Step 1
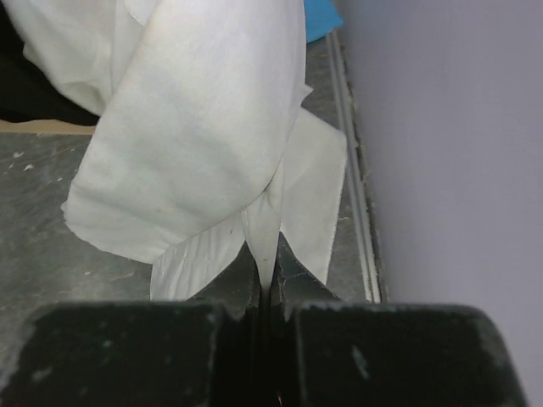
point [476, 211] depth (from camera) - 38.6 cm
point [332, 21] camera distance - 61.6 cm
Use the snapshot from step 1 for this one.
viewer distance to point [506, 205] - 34.7 cm
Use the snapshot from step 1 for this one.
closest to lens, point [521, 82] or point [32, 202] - Point [521, 82]
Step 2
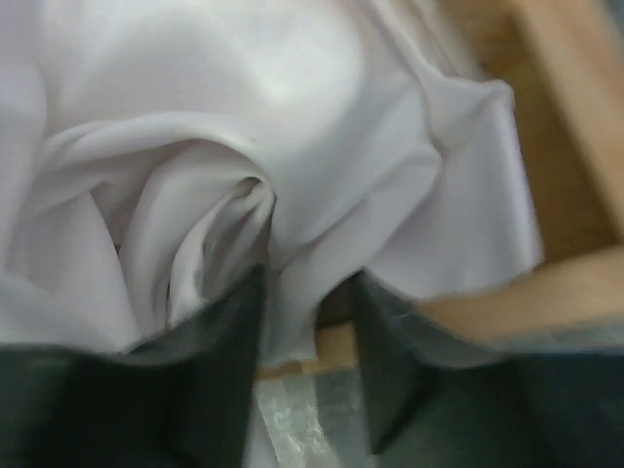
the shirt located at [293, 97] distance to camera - 11.8 cm
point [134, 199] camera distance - 14.6 cm
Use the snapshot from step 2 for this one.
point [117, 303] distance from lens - 13.2 cm
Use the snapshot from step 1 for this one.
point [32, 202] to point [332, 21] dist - 58.8 cm
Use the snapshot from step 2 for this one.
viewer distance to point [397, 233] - 13.4 cm
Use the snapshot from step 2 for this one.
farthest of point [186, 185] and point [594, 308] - Point [186, 185]
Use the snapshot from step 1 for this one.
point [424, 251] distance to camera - 48.0 cm
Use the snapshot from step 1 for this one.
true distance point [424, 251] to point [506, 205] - 15.1 cm
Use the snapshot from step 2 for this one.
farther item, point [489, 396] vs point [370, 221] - Point [370, 221]
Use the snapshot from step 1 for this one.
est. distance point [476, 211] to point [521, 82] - 14.3 cm
